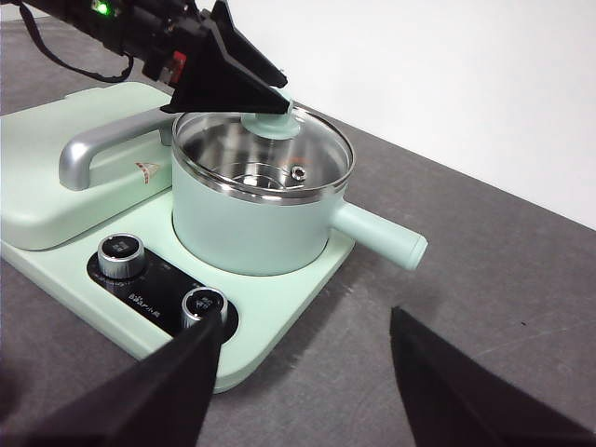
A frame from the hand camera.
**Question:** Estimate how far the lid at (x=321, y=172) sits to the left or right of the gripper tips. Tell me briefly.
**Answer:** Something like 1.5cm to the right.

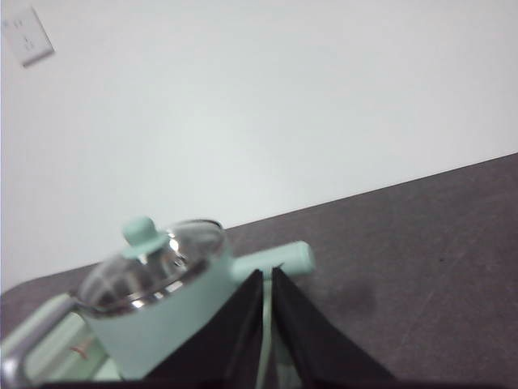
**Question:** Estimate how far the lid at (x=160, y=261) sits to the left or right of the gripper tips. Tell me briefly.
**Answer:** Something like 10.9cm to the left.

